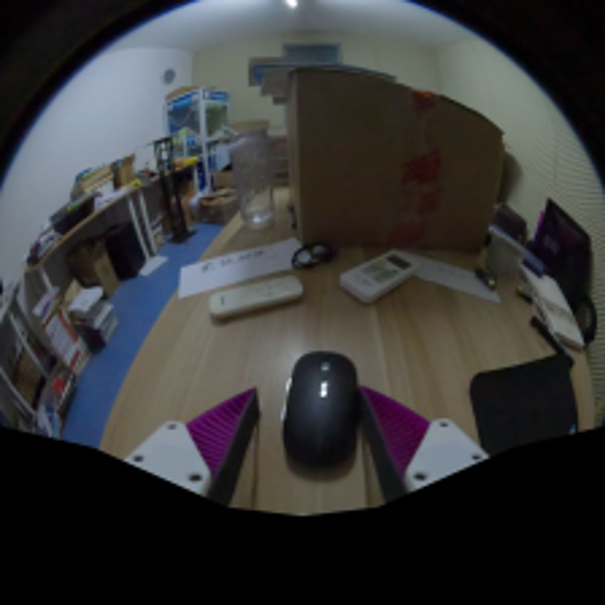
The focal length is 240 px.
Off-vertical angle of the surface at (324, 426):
72°
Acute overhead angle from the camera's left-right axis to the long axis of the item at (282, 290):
19°
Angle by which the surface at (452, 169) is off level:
89°
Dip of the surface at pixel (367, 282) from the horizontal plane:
1°
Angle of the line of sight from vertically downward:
49°
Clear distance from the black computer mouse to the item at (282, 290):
11.8 centimetres
